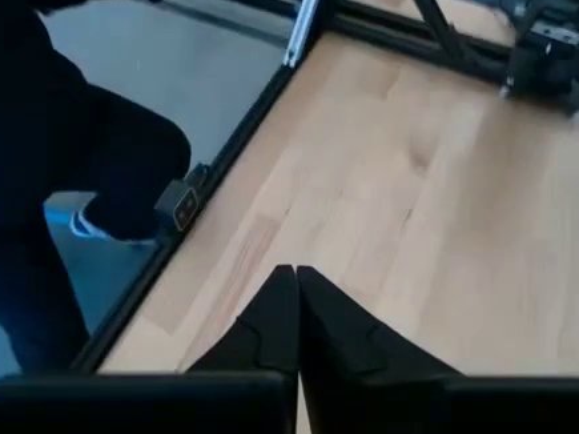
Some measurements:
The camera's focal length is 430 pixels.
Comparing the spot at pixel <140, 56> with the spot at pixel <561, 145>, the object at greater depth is the spot at pixel <140, 56>.
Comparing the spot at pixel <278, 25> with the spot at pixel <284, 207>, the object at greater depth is the spot at pixel <278, 25>.
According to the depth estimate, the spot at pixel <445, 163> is 60.1 centimetres from the camera.
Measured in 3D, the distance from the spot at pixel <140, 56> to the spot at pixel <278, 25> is 60.7 centimetres.
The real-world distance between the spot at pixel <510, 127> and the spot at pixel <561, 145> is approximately 7.0 centimetres.
